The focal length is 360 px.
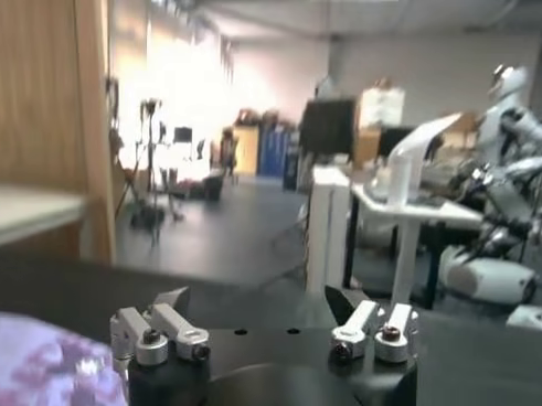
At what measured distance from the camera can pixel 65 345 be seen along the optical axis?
0.311m

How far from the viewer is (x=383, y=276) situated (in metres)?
2.886

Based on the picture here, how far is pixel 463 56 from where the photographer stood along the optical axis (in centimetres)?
627.4

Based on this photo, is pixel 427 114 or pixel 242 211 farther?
pixel 427 114

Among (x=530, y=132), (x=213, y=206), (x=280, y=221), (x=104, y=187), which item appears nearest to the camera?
(x=104, y=187)

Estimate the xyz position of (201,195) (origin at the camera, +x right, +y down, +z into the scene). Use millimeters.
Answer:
(-1055, -107, 5399)

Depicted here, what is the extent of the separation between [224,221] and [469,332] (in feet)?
12.446

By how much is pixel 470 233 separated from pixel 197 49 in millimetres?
4911

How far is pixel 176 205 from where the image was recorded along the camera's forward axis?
15.753ft

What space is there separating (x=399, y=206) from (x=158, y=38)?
5.038 metres

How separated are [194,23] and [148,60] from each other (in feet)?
4.475

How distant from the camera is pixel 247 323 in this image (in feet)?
1.562

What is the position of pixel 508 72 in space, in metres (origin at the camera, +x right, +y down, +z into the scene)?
(1.504, -0.832, 2.437)

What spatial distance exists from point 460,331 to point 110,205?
3.398 ft

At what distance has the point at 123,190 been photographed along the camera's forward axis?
3942 millimetres

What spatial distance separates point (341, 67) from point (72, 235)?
597.8 cm

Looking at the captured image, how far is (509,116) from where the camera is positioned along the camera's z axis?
2325 mm

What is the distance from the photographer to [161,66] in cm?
533.7

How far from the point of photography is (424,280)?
108.00 inches

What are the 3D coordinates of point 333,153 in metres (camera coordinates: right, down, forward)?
(0.350, -0.277, 2.097)

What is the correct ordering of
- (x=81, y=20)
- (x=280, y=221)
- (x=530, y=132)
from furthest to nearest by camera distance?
(x=280, y=221)
(x=530, y=132)
(x=81, y=20)

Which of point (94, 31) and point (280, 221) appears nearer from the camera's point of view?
point (94, 31)

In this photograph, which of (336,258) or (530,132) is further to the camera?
(530,132)
